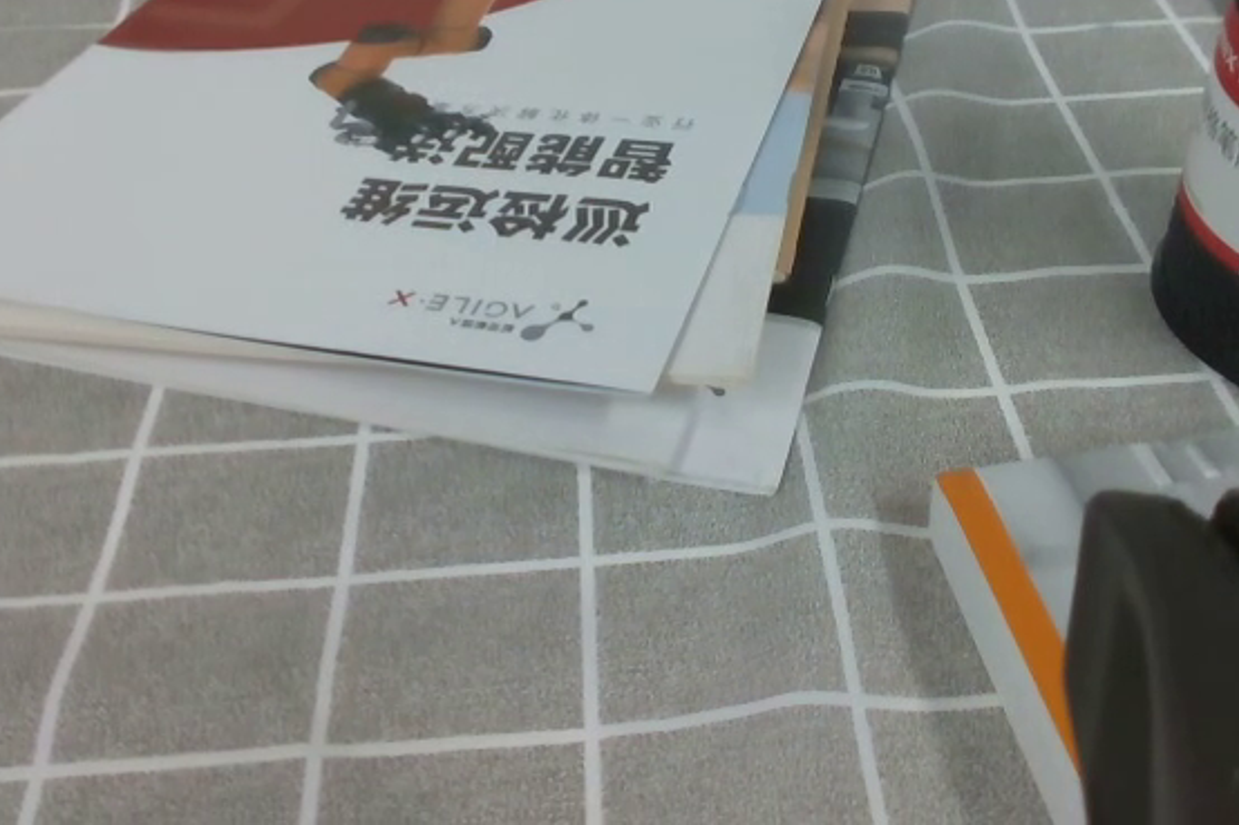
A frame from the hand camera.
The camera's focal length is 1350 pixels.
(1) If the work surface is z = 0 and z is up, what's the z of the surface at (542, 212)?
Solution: 0.018m
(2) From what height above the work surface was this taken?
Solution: 0.216m
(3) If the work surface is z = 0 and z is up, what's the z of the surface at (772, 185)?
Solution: 0.020m
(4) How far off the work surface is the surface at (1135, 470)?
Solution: 0.018m
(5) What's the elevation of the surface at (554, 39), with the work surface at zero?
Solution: 0.016m
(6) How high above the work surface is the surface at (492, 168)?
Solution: 0.017m
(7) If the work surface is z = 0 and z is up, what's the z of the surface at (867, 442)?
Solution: 0.000m
